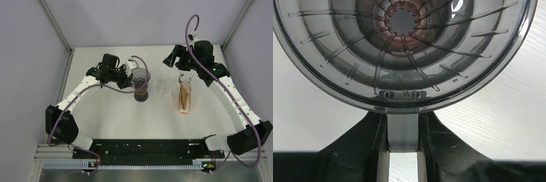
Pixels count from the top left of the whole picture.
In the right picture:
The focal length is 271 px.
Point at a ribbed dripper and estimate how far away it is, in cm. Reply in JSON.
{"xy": [318, 9], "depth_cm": 11.9}
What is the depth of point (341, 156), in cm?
7.4
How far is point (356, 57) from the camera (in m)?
0.123
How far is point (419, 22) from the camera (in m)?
0.164
